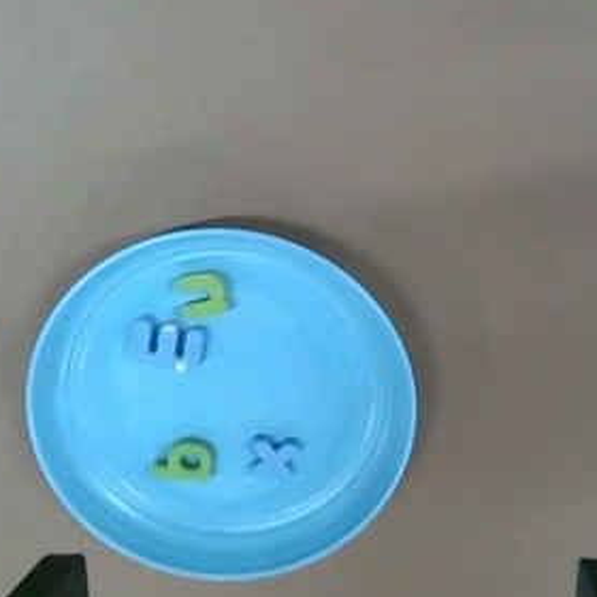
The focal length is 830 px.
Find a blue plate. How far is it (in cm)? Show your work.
Position in the image: (222, 384)
Edge pixels: (28, 404), (414, 404)
Apparent span = 414 - 28 = 386 px
Actual span: about 20.0 cm
Distance = focal length * actual span / apparent span = 830 * 20.0 / 386 = 43.0 cm
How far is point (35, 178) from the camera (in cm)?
41.5
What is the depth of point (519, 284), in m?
0.451
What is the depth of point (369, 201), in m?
0.432
